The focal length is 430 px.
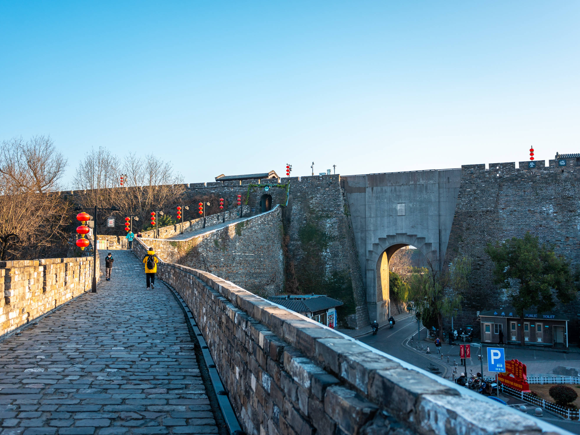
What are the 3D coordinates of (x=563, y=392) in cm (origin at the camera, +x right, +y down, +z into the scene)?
(867, 555, 1400)

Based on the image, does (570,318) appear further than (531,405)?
Yes

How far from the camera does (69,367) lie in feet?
18.5

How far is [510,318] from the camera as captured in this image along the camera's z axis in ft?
72.0

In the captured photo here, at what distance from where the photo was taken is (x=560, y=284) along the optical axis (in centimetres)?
2024

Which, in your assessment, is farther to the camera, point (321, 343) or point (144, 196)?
point (144, 196)

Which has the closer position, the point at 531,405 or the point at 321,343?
the point at 321,343

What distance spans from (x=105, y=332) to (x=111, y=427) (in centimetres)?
446

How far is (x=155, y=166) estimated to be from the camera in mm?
36977

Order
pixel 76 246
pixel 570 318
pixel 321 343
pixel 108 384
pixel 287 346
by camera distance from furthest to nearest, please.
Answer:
pixel 76 246, pixel 570 318, pixel 108 384, pixel 287 346, pixel 321 343

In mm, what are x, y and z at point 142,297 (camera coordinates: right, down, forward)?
(-4473, 2415, 12967)

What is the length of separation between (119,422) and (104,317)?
6178mm

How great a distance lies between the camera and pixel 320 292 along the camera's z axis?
92.0ft

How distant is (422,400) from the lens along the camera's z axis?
1.43m

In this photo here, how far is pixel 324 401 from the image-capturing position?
2.06m

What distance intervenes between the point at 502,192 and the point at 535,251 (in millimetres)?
3935

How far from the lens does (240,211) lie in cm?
3217

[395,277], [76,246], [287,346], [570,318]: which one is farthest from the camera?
[395,277]

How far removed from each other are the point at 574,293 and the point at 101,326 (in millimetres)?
20415

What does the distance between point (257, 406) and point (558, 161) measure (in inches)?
944

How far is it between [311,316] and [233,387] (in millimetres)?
18114

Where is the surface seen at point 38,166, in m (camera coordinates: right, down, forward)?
(-18.11, -3.70, 30.62)

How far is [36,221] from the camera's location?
2501cm
